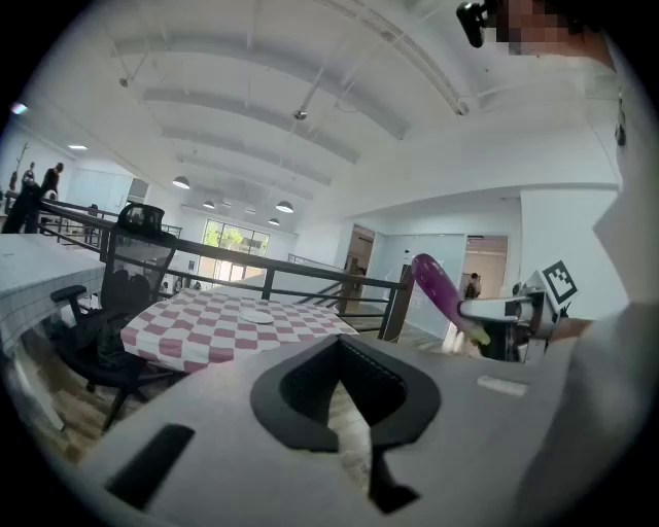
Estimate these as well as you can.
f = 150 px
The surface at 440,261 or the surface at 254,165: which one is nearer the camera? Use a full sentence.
Between the surface at 440,261 and the surface at 254,165, the one that comes first in depth is the surface at 440,261.
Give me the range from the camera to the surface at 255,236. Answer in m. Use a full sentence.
The z-distance from the camera to the surface at 255,236 is 5.76 m.
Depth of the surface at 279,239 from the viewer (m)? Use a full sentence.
From the viewpoint of this photo, the surface at 279,239 is 6.20 m away.
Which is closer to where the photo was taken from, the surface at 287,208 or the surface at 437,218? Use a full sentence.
Depth-wise, of the surface at 287,208 and the surface at 437,218, the nearer is the surface at 437,218.
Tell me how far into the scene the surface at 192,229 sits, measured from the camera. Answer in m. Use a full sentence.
From the viewpoint of this photo, the surface at 192,229 is 4.68 m away.
